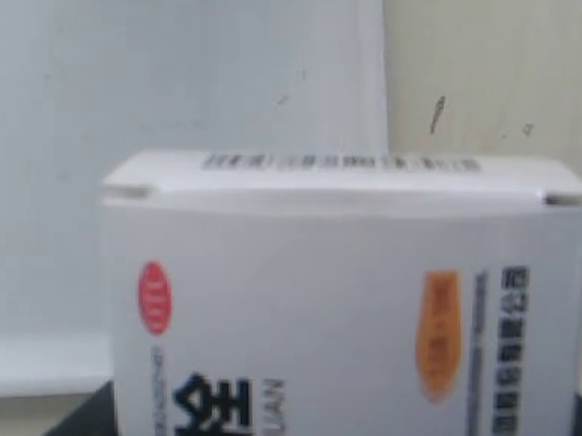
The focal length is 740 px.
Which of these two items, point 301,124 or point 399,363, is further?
point 301,124

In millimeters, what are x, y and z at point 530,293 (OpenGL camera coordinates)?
(29, -9, -88)

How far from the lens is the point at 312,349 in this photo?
91 millimetres

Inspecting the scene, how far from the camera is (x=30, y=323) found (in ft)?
0.886

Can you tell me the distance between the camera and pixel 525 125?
253 millimetres

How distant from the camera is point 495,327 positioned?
0.291 ft

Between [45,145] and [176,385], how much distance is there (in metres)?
0.193

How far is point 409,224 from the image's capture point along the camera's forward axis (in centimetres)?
8.6

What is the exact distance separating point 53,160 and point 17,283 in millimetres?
45

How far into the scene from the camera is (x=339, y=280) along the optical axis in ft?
0.290

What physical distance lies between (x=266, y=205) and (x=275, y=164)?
1.0cm

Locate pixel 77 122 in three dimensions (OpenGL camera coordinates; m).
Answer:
(-0.074, 0.033, -0.265)

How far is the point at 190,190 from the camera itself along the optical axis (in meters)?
0.089

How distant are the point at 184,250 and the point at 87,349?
19.0 cm

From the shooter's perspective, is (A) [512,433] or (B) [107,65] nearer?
(A) [512,433]

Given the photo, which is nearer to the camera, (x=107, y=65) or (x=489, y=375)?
(x=489, y=375)

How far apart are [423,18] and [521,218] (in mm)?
183

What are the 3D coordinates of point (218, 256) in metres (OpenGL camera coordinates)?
(-0.009, -0.005, -0.089)

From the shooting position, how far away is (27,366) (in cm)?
26.5

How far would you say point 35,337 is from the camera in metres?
0.270
